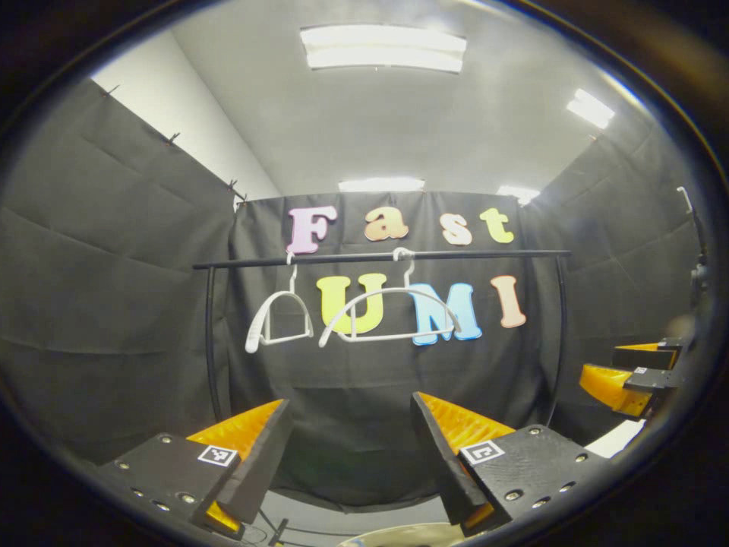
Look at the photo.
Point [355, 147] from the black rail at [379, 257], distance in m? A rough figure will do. 2.41 m.
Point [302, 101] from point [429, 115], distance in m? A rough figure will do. 1.19 m.
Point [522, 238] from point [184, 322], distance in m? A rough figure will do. 1.78 m.
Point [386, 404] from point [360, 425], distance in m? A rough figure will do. 0.15 m.
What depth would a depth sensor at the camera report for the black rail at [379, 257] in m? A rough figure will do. 0.47 m.
